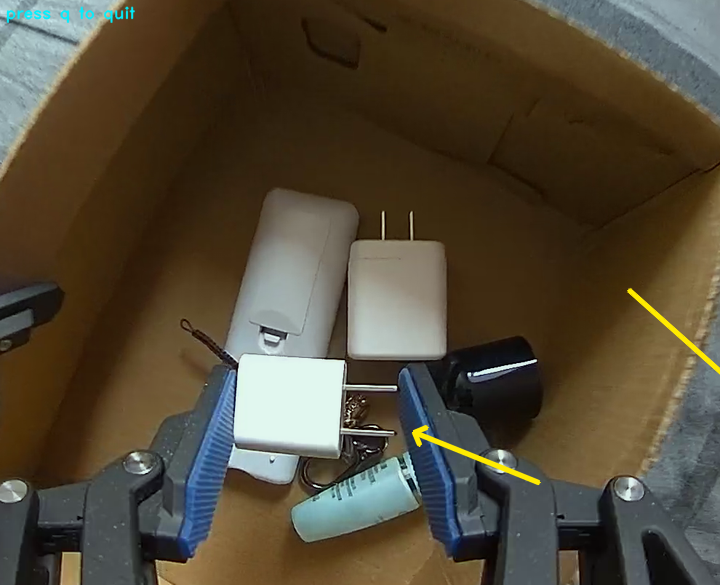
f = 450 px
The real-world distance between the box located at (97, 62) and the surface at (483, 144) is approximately 16.4 centimetres.
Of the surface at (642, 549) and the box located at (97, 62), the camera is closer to the surface at (642, 549).
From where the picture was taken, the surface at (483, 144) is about 19.2 centimetres away.
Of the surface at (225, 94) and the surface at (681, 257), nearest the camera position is the surface at (681, 257).
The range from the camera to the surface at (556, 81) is 12.9 centimetres.
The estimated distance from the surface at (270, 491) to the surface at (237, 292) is 10.0 centimetres.
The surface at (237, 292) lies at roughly 21.0 centimetres from the camera.
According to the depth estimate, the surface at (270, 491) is 20.0 centimetres from the camera.
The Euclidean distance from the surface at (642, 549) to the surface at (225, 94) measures 24.1 centimetres.
